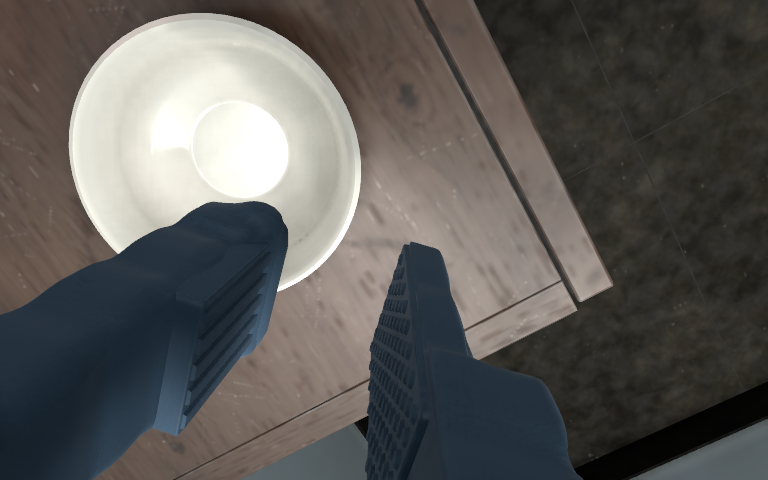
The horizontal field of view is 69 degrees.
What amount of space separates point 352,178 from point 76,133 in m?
0.094

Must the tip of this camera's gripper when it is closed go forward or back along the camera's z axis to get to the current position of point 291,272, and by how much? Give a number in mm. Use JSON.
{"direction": "forward", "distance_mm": 63}

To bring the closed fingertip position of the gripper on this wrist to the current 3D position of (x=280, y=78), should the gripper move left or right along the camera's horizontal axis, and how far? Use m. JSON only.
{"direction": "left", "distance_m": 0.039}

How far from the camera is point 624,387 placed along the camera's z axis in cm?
123.4

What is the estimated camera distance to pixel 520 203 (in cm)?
24.1

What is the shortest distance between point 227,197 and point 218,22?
0.077 metres

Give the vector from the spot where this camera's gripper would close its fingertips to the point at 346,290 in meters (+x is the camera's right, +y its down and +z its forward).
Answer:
(-0.017, 0.009, 0.110)

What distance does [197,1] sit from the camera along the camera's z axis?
214 millimetres

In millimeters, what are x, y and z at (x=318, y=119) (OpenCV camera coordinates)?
(-25, -46, 214)

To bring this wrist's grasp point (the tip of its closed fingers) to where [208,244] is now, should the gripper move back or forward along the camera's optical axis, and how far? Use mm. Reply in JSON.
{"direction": "back", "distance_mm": 39}

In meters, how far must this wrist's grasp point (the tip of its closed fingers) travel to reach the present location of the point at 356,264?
0.107

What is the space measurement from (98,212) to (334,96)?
0.308ft

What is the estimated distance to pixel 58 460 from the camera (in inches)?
2.72

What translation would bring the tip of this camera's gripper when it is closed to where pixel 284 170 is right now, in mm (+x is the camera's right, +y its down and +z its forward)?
(-41, -43, 85)

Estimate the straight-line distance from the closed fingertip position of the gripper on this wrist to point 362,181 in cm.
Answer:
10.2

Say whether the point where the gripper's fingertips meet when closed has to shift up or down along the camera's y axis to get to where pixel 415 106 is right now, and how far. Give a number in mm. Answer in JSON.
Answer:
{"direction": "up", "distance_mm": 69}

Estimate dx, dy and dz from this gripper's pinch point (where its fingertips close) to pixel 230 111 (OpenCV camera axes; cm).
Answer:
(-6.1, -6.5, 7.7)

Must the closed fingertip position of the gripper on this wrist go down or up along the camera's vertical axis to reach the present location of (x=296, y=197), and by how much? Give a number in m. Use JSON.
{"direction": "up", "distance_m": 0.032}

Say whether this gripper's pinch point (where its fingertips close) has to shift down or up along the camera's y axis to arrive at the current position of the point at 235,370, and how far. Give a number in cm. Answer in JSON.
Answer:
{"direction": "down", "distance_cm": 4.9}

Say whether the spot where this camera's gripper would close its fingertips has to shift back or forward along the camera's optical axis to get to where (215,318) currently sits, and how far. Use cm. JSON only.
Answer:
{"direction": "back", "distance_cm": 4.7}
